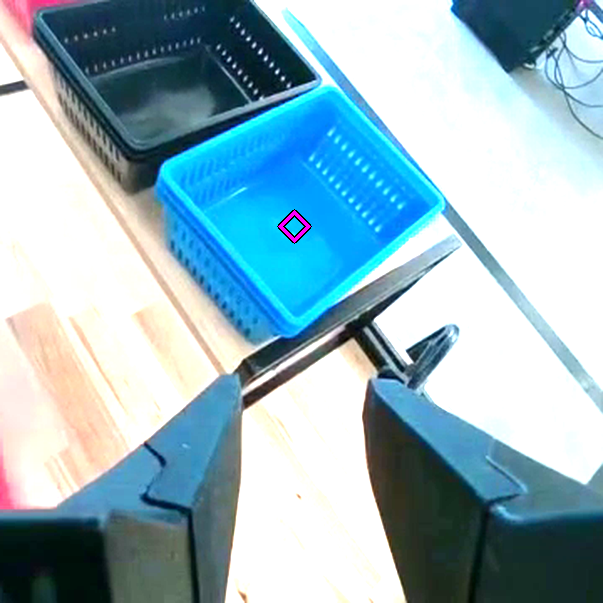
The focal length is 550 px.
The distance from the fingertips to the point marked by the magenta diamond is 27 centimetres.
